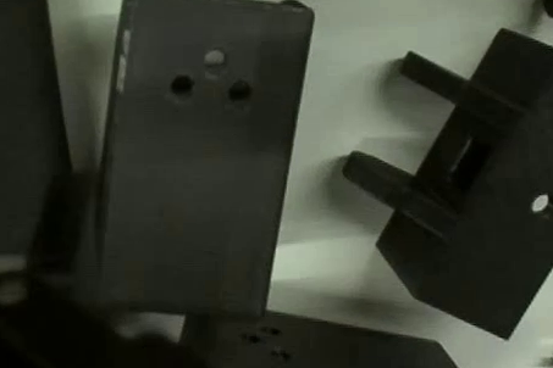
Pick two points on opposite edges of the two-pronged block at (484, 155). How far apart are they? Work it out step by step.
Actual size ≈ 7.7 cm
Endpoints: (406, 287), (550, 47)
Size in pixels = √((550 − 406)² + (287 − 47)²) = 280 px
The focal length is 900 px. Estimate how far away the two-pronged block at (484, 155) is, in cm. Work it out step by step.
Distance = focal length × actual size ÷ size in pixels = 900 × 7.7 ÷ 280 = 24.8 cm
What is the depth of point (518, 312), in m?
0.246
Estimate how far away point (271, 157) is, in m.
0.218
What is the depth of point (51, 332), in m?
0.107
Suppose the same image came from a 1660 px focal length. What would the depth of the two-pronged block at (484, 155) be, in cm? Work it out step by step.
Distance = focal length × actual size ÷ size in pixels = 1660 × 7.7 ÷ 280 = 45.6 cm
